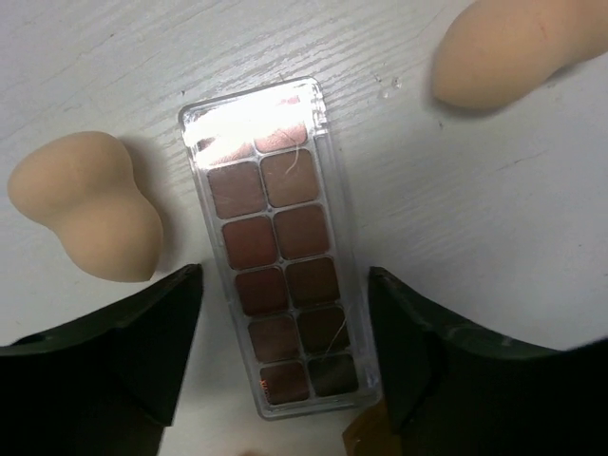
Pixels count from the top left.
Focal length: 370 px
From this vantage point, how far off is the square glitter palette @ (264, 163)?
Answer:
6 in
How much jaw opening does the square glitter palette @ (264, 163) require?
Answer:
2 in
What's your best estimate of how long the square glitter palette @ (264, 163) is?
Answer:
5 in
